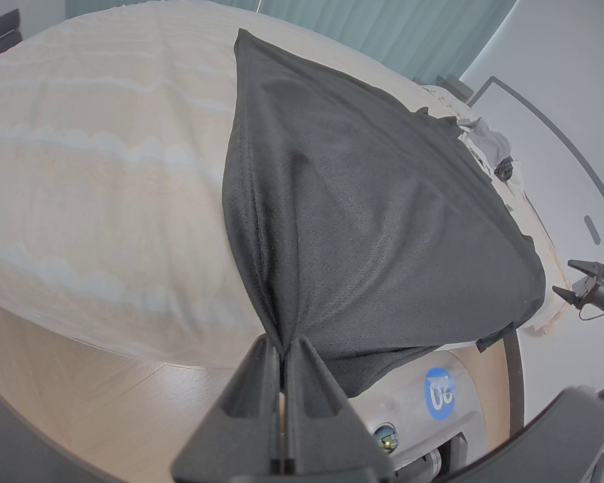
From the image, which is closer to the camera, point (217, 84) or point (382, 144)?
point (217, 84)

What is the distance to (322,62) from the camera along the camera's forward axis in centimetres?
34.5

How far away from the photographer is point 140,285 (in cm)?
7.5

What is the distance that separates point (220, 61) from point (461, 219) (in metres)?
0.338

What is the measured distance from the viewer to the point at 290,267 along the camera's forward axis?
3.97 inches

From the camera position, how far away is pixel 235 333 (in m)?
0.102

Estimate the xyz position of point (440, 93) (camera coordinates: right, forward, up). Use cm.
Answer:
(95.9, 107.1, 96.7)

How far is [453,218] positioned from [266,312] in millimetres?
222

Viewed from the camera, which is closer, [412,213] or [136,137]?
[136,137]

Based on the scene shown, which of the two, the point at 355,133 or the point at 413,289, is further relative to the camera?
the point at 355,133

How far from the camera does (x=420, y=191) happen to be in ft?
0.617

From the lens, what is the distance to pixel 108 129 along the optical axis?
85 millimetres

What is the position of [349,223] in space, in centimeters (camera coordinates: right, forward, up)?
(3.0, 13.2, 1.1)

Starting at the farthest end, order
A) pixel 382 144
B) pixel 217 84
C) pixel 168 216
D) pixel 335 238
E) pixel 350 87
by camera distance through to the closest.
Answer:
pixel 350 87 → pixel 382 144 → pixel 217 84 → pixel 335 238 → pixel 168 216

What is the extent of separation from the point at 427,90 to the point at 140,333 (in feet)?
5.963

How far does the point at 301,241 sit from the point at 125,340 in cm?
13.1

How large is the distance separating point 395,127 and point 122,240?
0.313m

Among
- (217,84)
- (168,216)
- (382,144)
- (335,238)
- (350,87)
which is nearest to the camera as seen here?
(168,216)

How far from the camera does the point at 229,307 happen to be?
9.3cm

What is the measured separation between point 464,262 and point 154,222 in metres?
0.254

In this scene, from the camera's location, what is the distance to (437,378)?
0.302 metres

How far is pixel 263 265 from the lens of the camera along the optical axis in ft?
0.318

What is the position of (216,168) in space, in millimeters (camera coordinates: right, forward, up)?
(-47, 107, 41)
